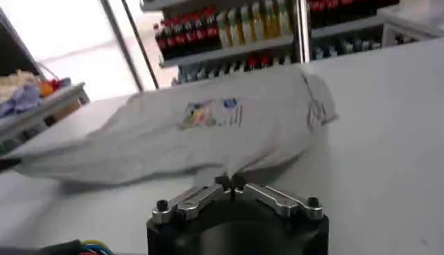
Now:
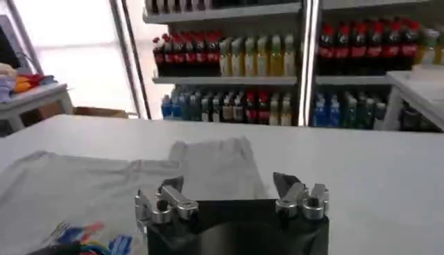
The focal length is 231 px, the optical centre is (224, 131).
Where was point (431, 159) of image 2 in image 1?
[418, 58]
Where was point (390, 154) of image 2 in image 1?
[385, 62]
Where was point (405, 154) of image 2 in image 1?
[397, 60]
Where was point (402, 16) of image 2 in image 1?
out of view
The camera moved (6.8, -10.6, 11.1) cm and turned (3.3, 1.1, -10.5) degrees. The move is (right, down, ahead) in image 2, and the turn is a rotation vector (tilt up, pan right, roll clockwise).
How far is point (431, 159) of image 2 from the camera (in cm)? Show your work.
In image 1: (418, 58)
Lens distortion: small
With the camera's turn undone = (418, 58) rotated by (-3.3, -1.1, 10.5) degrees = (417, 108)
Disparity in y = 108 − 159 = -51 px
Pixels from centre = 108 − 131 = -23 px
Depth = (focal length × move down − pixels from centre × move ahead) / disparity = (231 × (-10.6) − (-23) × 11.1) / (-51) = (-2448.6 − (-255.3)) / (-51) = -2193.3 / (-51) = 43.0 cm
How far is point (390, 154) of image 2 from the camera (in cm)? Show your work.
In image 1: (385, 62)
Lens distortion: small
With the camera's turn undone = (385, 62) rotated by (-3.3, -1.1, 10.5) degrees = (385, 106)
Disparity in y = 106 − 154 = -48 px
Pixels from centre = 106 − 131 = -25 px
Depth = (focal length × move down − pixels from centre × move ahead) / disparity = (231 × (-10.6) − (-25) × 11.1) / (-48) = (-2448.6 − (-277.5)) / (-48) = -2171.1 / (-48) = 45.2 cm
